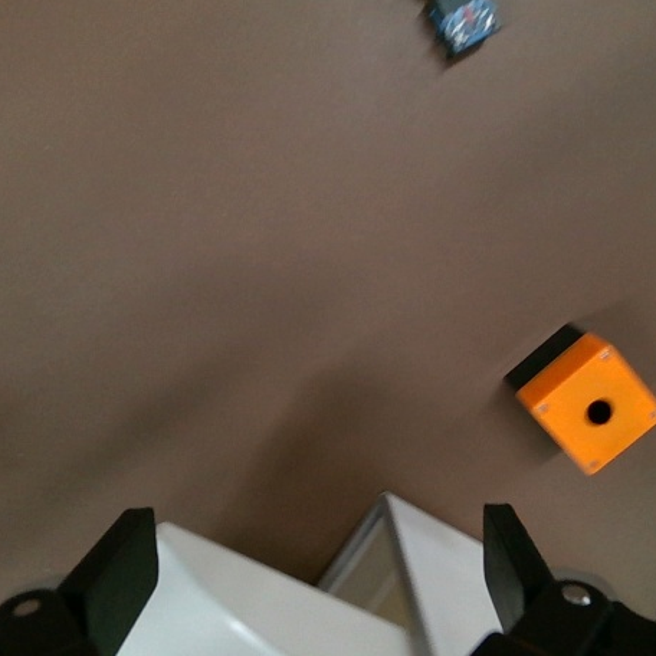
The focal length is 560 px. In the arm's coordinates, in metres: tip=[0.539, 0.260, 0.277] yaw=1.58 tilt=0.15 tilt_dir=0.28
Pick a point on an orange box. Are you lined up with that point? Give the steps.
Orange box: at (591, 402)
Where the gripper would land: (324, 299)
Gap right in the image ≈ 0.194 m
Gap up in the image ≈ -0.070 m
Image right, in the arm's axes = (cos(yaw), sin(yaw)) = (cos(1.58), sin(1.58)) = (-0.009, 1.000)
Image up, in the arm's axes = (-sin(yaw), cos(yaw)) = (-1.000, -0.009)
Move = gap right · image right + gap up · image up = 0.194 · (-0.009, 1.000) + (-0.070) · (-1.000, -0.009) = (0.068, 0.195) m
Goal = tip + move = (0.539, 0.260) + (0.068, 0.195) = (0.607, 0.455) m
Distance to move = √(0.068² + 0.195²) = 0.207 m
Lined up (within 0.02 m)? 0.207 ≥ 0.02, so no
